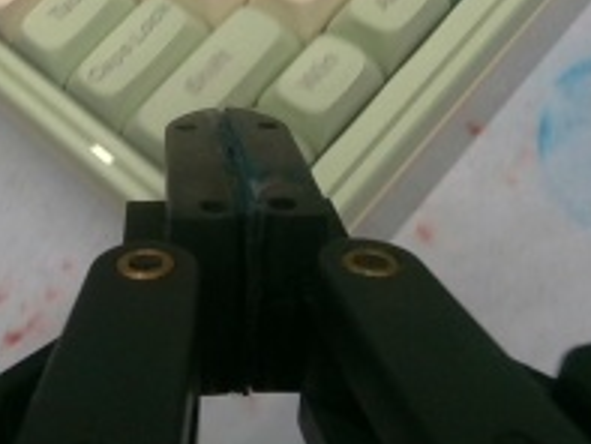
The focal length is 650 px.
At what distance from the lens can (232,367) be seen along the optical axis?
0.294 feet

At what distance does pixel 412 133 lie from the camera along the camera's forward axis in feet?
0.475

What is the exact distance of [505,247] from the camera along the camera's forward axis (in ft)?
0.503

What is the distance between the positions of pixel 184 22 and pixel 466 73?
0.208 feet

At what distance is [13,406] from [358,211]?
9.8 cm

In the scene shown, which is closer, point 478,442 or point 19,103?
point 478,442

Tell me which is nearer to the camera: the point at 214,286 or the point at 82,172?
the point at 214,286

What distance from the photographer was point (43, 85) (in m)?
0.143

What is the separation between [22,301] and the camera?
0.152m

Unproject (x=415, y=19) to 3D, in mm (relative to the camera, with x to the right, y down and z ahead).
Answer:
(25, -43, 142)

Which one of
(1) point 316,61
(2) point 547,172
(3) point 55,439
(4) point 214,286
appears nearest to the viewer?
(3) point 55,439

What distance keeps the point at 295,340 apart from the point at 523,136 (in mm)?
97

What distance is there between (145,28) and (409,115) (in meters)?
0.061

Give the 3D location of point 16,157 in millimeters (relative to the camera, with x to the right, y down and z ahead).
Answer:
(-75, -17, 165)

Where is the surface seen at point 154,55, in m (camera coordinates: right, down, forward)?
(-0.031, -0.037, 0.139)

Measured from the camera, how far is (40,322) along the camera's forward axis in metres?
0.150

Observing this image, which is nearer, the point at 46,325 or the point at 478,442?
the point at 478,442

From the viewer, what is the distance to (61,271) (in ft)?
0.505

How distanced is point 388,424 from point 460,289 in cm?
9.1

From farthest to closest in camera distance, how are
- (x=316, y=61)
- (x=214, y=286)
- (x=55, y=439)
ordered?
1. (x=316, y=61)
2. (x=214, y=286)
3. (x=55, y=439)

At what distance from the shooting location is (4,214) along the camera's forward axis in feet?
0.524

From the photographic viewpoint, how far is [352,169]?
0.139m

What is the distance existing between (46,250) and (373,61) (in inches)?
3.55
